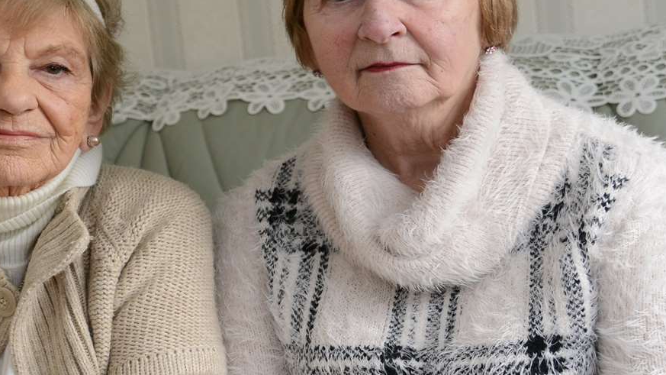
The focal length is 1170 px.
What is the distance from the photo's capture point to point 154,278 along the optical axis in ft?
4.40

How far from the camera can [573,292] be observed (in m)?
1.25

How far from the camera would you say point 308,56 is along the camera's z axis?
1528mm

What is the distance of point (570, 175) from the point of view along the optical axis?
4.19 ft

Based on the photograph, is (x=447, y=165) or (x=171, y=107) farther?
(x=171, y=107)

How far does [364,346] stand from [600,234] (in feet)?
0.94

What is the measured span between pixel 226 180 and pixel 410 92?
63 cm

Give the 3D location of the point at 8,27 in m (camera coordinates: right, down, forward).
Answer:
(-0.38, -0.19, 1.37)

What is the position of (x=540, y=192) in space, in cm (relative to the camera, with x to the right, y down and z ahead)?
(22, 1, 127)

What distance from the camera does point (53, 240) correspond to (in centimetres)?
136

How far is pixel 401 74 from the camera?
4.30 ft

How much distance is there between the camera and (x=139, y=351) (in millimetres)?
1294

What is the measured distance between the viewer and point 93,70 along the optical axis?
1453mm

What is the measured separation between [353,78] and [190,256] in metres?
0.28

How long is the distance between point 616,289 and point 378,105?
1.09 feet

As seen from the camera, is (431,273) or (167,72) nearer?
(431,273)

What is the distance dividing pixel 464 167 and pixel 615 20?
3.05 feet

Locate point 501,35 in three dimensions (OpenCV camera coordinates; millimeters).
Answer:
(201, -180, 1419)

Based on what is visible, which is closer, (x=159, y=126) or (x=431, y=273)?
(x=431, y=273)

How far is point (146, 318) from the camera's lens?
131cm

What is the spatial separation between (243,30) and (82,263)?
3.31ft
